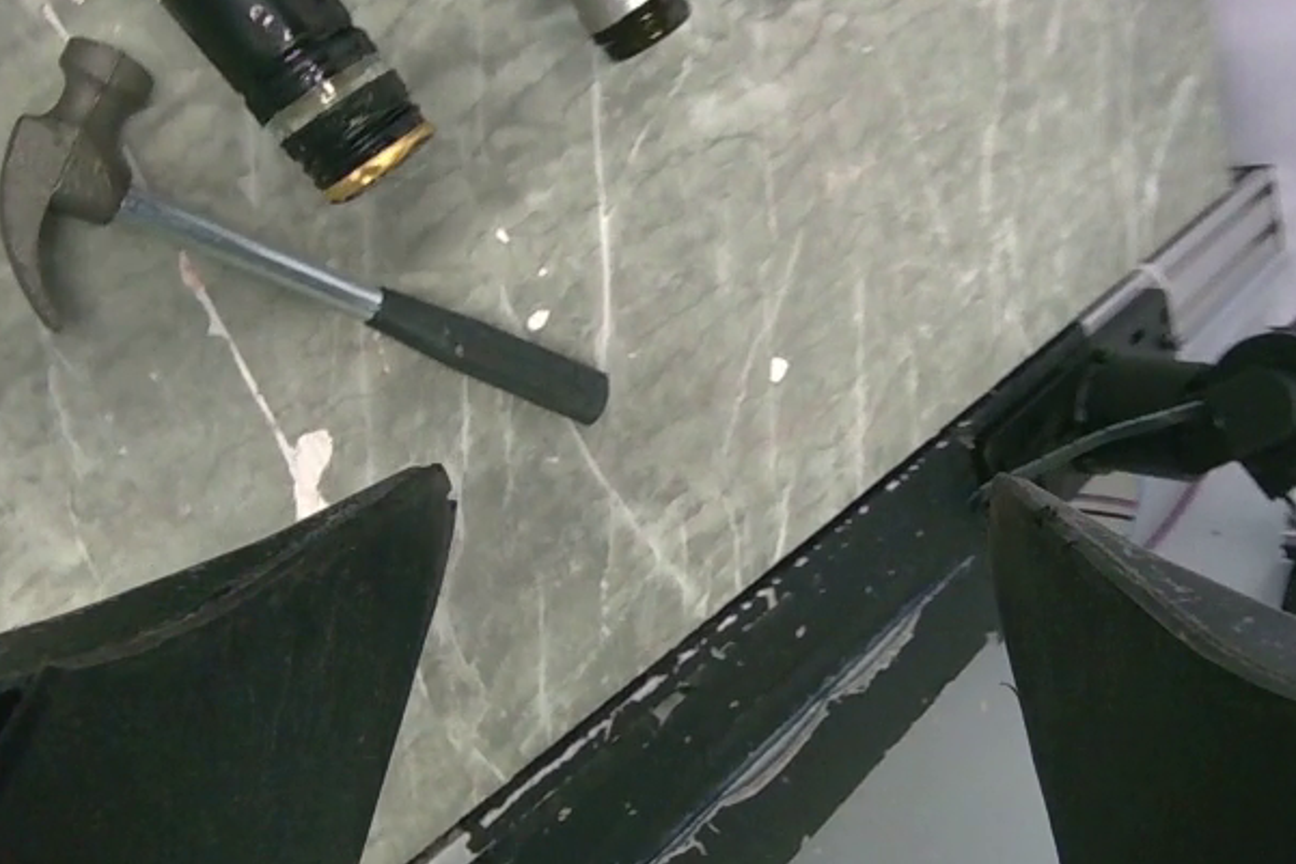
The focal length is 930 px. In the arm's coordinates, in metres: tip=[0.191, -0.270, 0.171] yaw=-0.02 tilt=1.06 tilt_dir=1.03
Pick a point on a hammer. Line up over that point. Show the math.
Hammer: pixel (67, 177)
Going straight down, the gripper lands at: (367, 426)
Gap right in the picture ≈ -0.072 m
Gap up in the picture ≈ 0.060 m
Picture right, in the arm's axes = (cos(yaw), sin(yaw)) = (cos(-0.02), sin(-0.02)) = (1.000, -0.020)
Picture up, in the arm's axes = (-sin(yaw), cos(yaw)) = (0.020, 1.000)
Move = gap right × picture right + gap up × picture up = -0.072 × (1.000, -0.020) + 0.060 × (0.020, 1.000) = (-0.071, 0.061) m
Goal = tip + move = (0.191, -0.270) + (-0.071, 0.061) = (0.120, -0.209) m
Length of the move = √((-0.071)² + 0.061²) = 0.094 m
Lined up before the move (within 0.02 m)? 0.094 ≥ 0.02, so no
